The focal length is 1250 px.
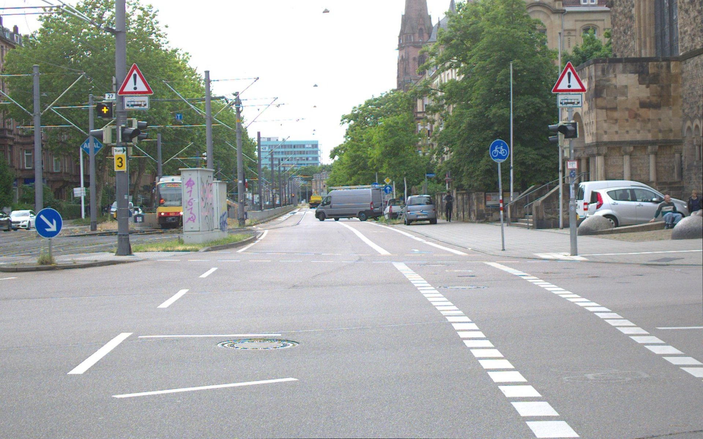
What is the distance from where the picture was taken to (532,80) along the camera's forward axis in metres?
66.9

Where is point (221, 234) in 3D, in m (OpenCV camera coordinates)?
(-3.60, 0.54, 35.36)

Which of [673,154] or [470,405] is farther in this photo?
[673,154]

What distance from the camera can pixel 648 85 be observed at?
51.4 metres

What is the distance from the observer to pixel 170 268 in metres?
25.0

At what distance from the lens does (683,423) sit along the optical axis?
804 centimetres

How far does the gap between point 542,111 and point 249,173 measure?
55.4ft

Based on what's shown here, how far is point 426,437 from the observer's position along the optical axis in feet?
25.3

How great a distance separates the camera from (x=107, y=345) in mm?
12278

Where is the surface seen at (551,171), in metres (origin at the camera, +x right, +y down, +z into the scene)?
(10.57, -2.27, 65.55)

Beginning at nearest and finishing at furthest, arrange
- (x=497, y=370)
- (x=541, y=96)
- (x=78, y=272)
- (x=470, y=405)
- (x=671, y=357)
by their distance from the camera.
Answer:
(x=470, y=405), (x=497, y=370), (x=671, y=357), (x=78, y=272), (x=541, y=96)

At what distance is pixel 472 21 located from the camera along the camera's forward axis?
71.6 m

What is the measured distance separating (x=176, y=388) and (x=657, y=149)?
147 ft

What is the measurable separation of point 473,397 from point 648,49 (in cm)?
5174

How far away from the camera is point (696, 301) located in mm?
16154

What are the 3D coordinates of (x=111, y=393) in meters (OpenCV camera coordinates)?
(-1.76, 1.31, 9.28)

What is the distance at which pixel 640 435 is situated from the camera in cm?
762

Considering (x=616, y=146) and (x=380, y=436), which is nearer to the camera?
(x=380, y=436)

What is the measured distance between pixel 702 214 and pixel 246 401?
3461 cm

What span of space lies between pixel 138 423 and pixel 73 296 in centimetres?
1058

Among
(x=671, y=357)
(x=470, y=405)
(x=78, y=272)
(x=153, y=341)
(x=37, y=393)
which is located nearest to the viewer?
(x=470, y=405)

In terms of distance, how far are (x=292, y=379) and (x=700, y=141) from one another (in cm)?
4389

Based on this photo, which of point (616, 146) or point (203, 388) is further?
point (616, 146)
